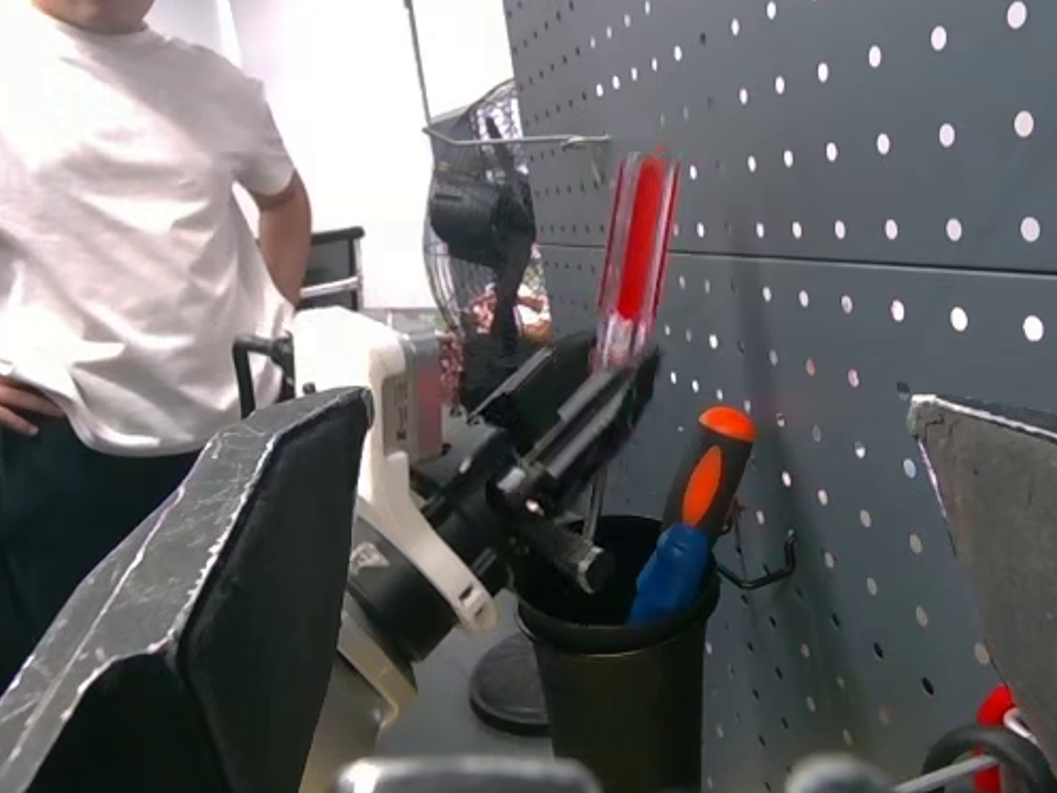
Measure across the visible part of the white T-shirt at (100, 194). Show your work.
Actual size: about 47.7 cm
Edges: (100, 37), (100, 448)
Size in pixels = 448 - 37 = 411 px
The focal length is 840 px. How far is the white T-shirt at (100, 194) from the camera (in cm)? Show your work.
Distance from the camera = focal length * actual size / size in pixels = 840 * 47.7 / 411 = 97.5 cm
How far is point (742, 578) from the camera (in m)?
0.386
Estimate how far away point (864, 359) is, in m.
0.279
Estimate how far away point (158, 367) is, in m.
0.995
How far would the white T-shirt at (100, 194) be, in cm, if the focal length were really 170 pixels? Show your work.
Distance from the camera = focal length * actual size / size in pixels = 170 * 47.7 / 411 = 19.7 cm
